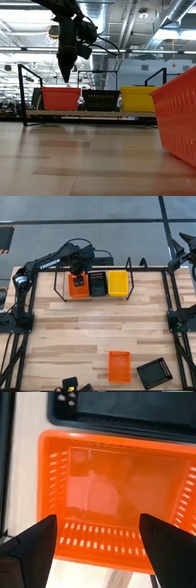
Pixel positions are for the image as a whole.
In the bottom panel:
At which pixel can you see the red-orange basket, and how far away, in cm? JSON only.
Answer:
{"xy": [140, 501], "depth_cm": 22.5}

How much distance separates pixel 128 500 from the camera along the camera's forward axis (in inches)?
8.85

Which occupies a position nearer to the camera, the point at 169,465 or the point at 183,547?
the point at 183,547

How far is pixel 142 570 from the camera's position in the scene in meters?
0.177

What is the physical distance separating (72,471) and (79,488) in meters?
0.023

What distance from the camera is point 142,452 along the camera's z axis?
20.4 centimetres

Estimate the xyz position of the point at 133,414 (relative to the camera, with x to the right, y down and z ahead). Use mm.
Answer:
(37, -80, 192)

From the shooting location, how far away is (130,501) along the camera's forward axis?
0.738 feet

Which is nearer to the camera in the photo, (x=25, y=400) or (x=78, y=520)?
(x=25, y=400)

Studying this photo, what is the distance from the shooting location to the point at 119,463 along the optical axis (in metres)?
0.211

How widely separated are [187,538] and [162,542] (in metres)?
0.012

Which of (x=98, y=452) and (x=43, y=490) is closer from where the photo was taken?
(x=43, y=490)

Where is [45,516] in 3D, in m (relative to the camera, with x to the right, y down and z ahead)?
(-0.050, 0.025, 0.164)

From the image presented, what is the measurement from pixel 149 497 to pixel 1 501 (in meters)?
0.204

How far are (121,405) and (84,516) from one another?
138 mm

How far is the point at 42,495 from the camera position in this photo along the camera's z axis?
151 millimetres

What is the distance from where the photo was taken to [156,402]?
0.187 metres

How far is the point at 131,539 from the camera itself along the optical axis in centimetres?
21.9
